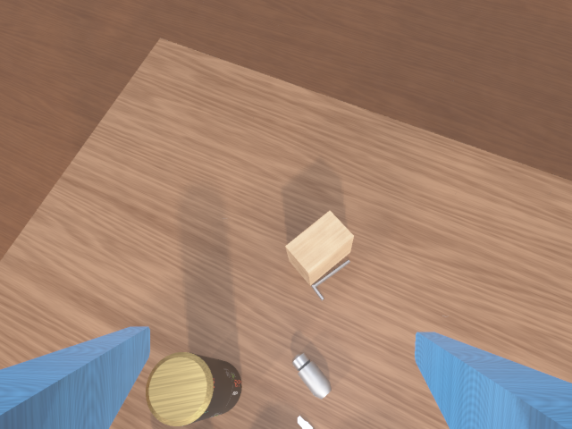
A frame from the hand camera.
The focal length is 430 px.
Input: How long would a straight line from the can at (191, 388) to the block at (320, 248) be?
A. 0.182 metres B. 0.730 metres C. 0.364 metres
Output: A
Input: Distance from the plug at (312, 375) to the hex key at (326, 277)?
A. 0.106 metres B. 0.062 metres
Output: A
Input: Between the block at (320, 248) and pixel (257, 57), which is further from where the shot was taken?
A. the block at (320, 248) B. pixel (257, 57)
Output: B
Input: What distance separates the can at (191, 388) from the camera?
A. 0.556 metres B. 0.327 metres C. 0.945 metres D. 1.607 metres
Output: B
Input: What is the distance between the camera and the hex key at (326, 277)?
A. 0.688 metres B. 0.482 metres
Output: B
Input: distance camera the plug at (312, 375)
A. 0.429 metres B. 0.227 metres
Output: A
